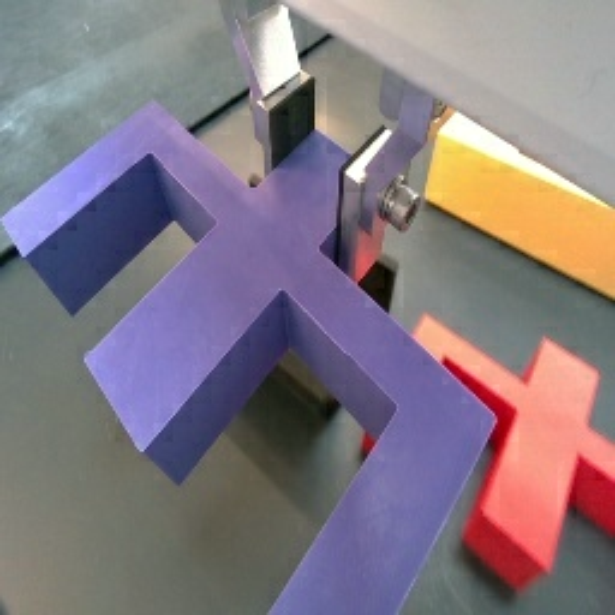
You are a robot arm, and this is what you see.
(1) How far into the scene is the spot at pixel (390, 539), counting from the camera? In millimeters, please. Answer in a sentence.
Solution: From where the picture was taken, the spot at pixel (390, 539) is about 87 millimeters away.
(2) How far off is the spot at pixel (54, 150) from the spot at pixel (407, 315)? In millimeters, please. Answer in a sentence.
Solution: The straight-line distance between the spot at pixel (407, 315) and the spot at pixel (54, 150) is 315 millimeters.
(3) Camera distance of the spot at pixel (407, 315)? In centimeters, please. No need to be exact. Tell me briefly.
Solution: The depth of the spot at pixel (407, 315) is 27 centimeters.
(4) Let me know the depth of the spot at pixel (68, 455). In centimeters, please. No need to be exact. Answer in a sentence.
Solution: From where the picture was taken, the spot at pixel (68, 455) is about 22 centimeters away.
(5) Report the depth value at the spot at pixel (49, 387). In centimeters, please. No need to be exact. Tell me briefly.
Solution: The depth of the spot at pixel (49, 387) is 24 centimeters.
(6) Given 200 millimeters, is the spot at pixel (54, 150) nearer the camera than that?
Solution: nope
